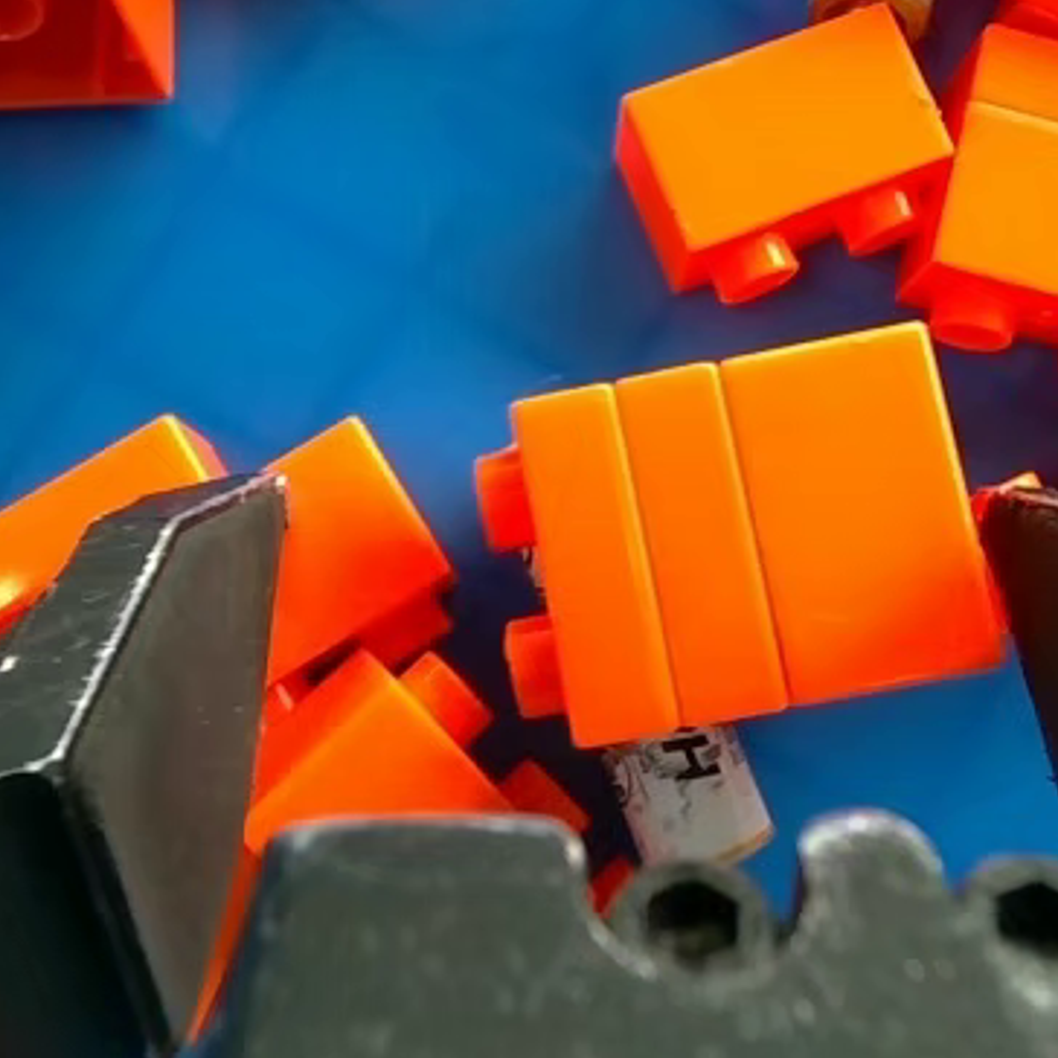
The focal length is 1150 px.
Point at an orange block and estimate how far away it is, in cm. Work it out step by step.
Pixel: (806, 138)
Edges: (641, 214), (931, 102)
Size in pixels = √((931 - 641)² + (214 - 102)²) = 311 px
Real size ≈ 3.3 cm
Depth = focal length · real size / size in pixels = 1150 · 3.3 / 311 = 12.2 cm
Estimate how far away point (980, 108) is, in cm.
12.0
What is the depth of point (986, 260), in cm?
11.7
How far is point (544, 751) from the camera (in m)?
0.122
